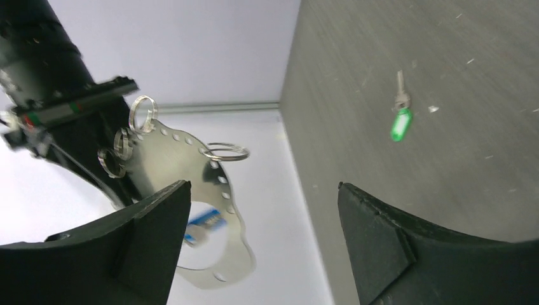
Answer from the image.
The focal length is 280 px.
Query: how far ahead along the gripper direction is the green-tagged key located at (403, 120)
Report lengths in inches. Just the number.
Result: 7.3
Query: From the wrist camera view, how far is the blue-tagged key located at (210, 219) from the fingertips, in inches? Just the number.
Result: 1.7
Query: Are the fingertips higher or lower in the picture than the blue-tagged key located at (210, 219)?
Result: higher
